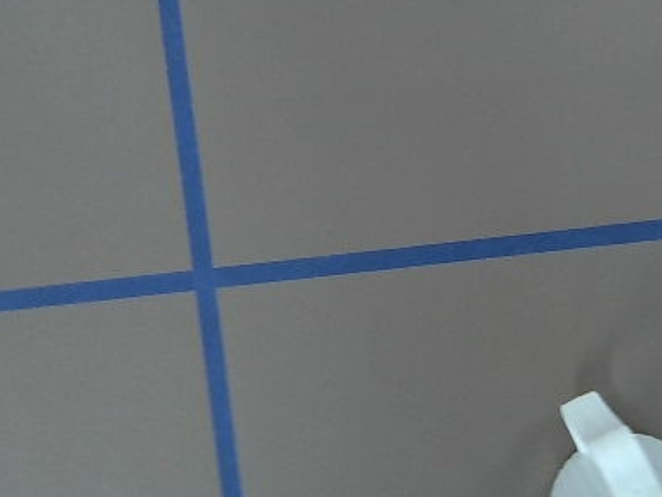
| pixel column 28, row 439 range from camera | 40.6 centimeters |
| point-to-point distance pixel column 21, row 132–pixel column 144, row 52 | 7.0 centimeters |
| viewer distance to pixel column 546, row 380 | 38.3 centimeters |
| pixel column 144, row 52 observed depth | 38.2 centimeters |
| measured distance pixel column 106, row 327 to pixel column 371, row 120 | 16.2 centimeters |
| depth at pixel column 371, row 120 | 37.7 centimeters |
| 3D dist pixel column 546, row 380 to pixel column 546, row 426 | 2.3 centimeters |
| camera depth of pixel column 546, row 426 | 38.5 centimeters |
